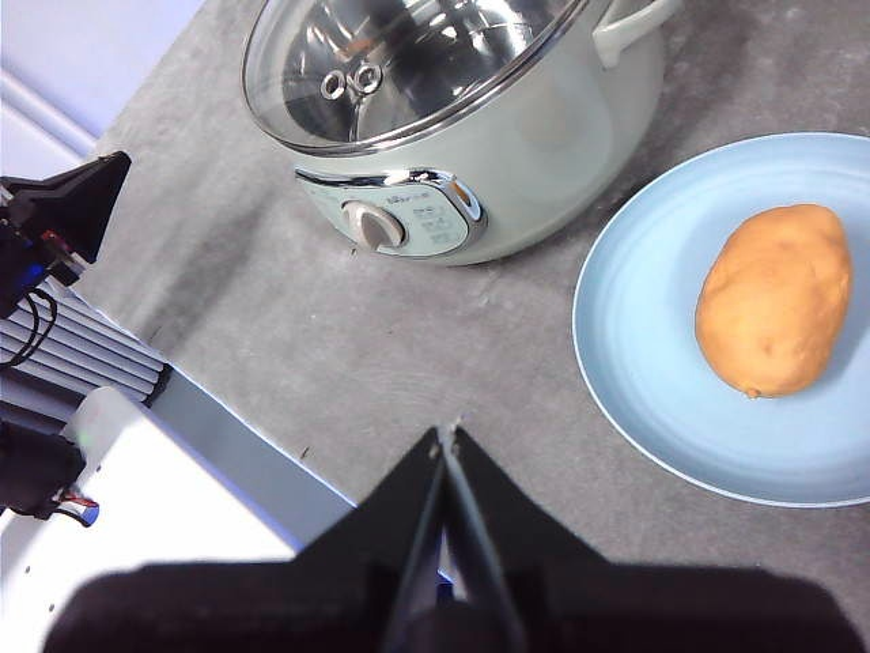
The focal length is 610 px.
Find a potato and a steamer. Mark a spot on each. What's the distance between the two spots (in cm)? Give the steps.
Potato: at (775, 301), depth ≈ 26.7 cm
Steamer: at (544, 123), depth ≈ 31.4 cm
Difference across the image ≈ 13.1 cm
Depth difference = 31.4 - 26.7 = 4.7 cm
Total distance = √(difference across the image² + depth difference²) = √(13.1² + 4.7²) = 13.9 cm
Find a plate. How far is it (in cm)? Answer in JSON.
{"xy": [639, 369], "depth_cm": 33.6}
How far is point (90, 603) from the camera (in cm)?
5.3
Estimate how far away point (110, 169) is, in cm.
43.7
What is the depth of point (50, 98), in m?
1.251
